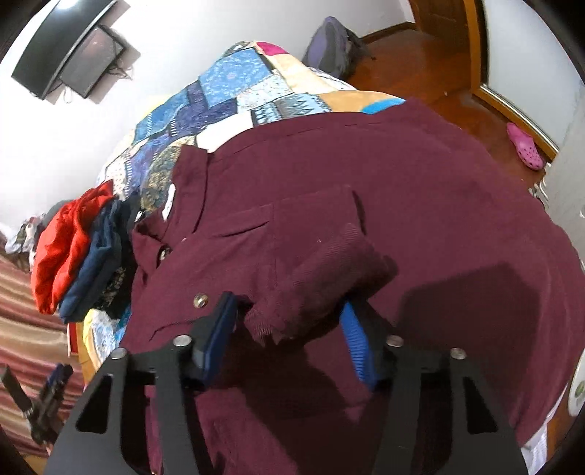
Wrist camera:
What's the camera's distance to the spot at (440, 104)?
a: 39 centimetres
b: 71 centimetres
b
For the log: distance between the spot at (245, 176) and the spot at (259, 67)?
a: 29 centimetres
b: 16 centimetres
c: 51 centimetres
c
camera to the spot at (245, 176) distance pls
a: 19 centimetres
b: 10 centimetres
c: 38 centimetres
d: 5 centimetres
a
please estimate depth for the spot at (165, 83)
a: 182 centimetres
b: 50 centimetres
c: 95 centimetres
d: 348 centimetres
c
At what distance from the camera does the spot at (311, 275) appear?
a: 2 centimetres
b: 10 centimetres
c: 5 centimetres
d: 1 centimetre
b
